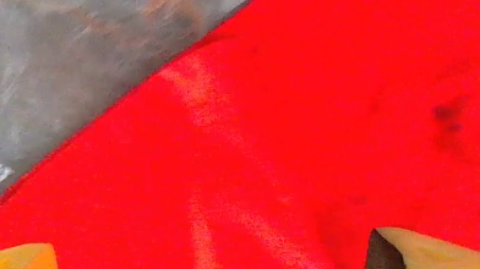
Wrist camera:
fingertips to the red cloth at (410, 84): 0.09 meters.
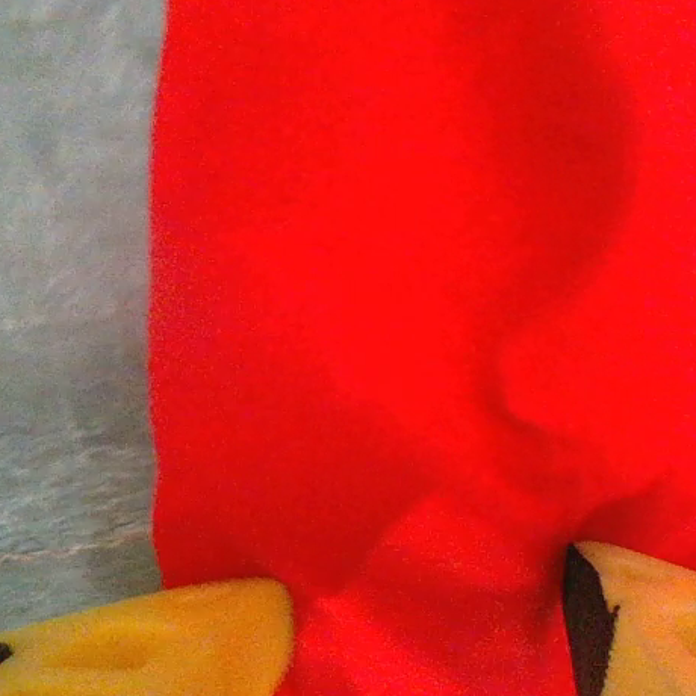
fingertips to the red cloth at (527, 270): 0.05 meters.
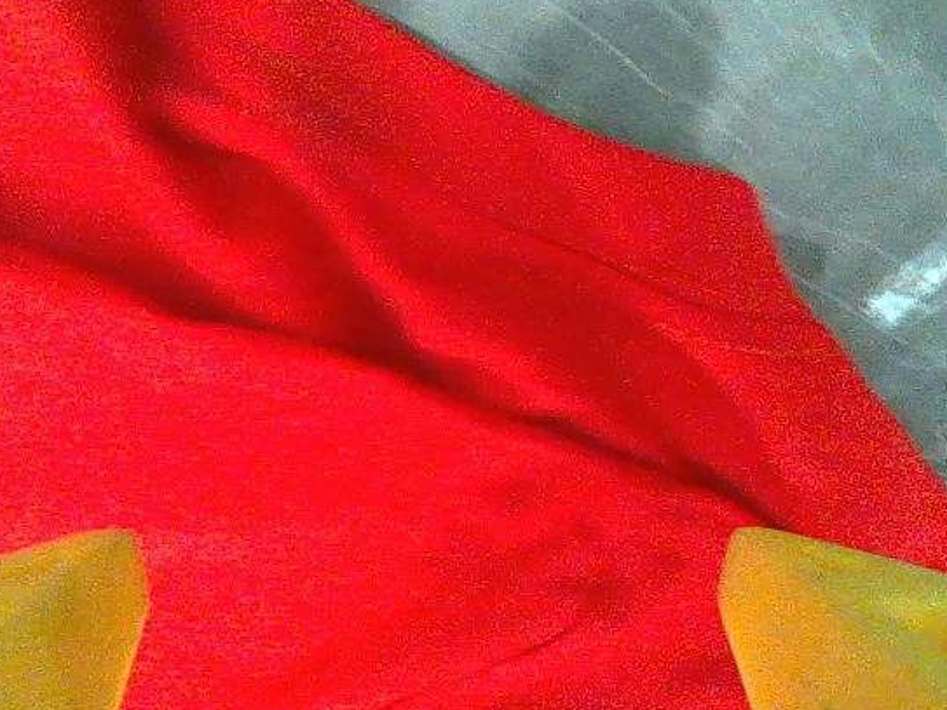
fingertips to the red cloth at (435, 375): 0.04 meters.
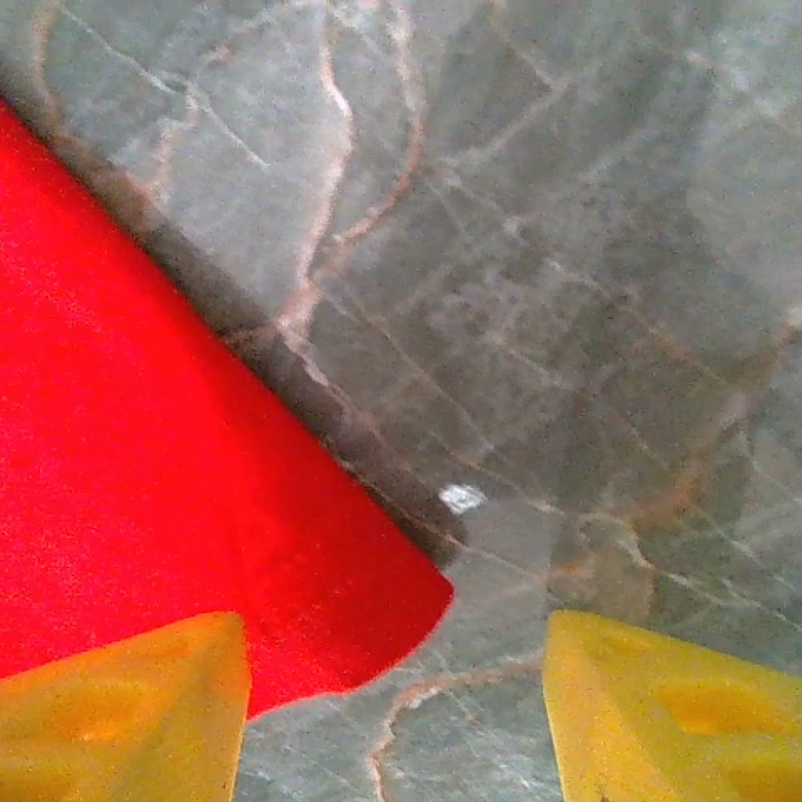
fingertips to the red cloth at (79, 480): 0.05 meters.
